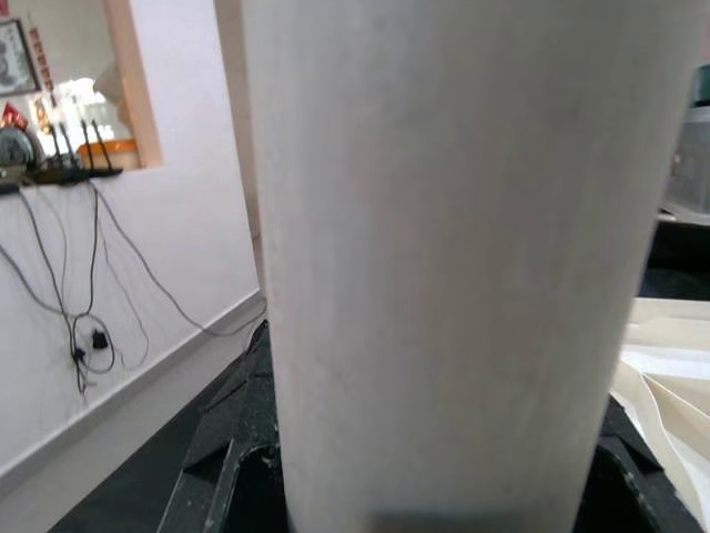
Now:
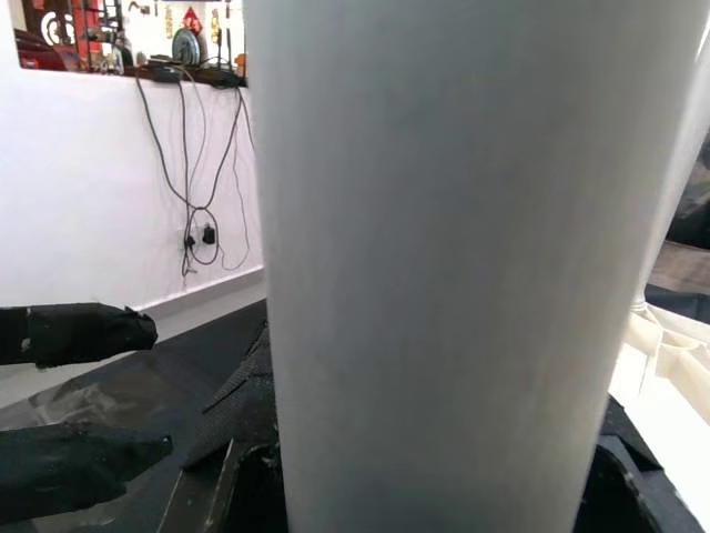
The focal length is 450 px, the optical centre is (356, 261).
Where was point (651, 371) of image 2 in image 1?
hidden
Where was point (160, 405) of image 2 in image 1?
out of view
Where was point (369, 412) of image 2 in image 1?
out of view
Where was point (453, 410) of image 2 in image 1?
out of view
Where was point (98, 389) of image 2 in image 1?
out of view
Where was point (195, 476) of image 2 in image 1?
on the gripper
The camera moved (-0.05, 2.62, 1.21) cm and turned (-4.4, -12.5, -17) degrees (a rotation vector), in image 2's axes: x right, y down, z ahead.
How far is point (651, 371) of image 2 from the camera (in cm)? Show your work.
Same point in image 1: hidden, so can't triangulate
Estimated depth ~ 38.5 cm
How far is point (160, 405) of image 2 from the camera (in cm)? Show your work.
Same point in image 1: out of view, so can't triangulate
Estimated depth ~ 30.8 cm
